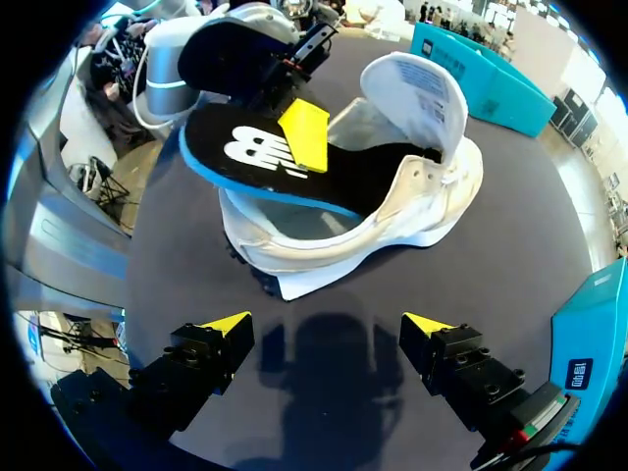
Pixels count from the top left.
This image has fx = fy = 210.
Estimate the camera's range to the black insole at <258, 157>. Use inches.
=> 3.2 inches
Guess how far the surface at <181, 320> is from the lens. Use inches.
=> 7.1 inches
How far would I have to move to get from the black insole at <258, 157> to the surface at <413, 321> in a straight line in inches?
=> 4.3 inches
Between the surface at <413, 321> and the surface at <345, 338>, which is further from where the shot was taken?
=> The surface at <345, 338>
